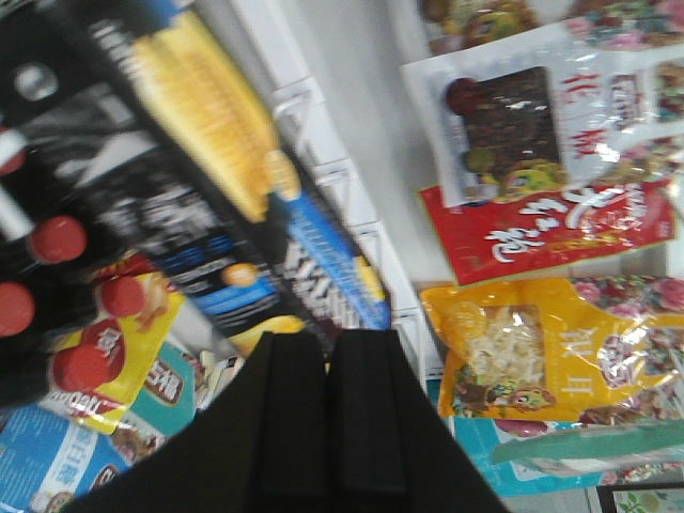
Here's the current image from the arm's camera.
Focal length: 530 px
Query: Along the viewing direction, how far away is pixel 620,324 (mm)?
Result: Close to 590 mm.
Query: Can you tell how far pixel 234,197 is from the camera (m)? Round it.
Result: The camera is 0.17 m from pixel 234,197.
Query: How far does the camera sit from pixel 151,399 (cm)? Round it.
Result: I'd estimate 64 cm.
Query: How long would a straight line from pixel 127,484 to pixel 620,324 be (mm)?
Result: Approximately 632 mm.
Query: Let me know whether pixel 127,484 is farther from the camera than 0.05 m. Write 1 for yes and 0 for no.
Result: 1
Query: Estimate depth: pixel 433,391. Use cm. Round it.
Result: It's roughly 70 cm from the lens.
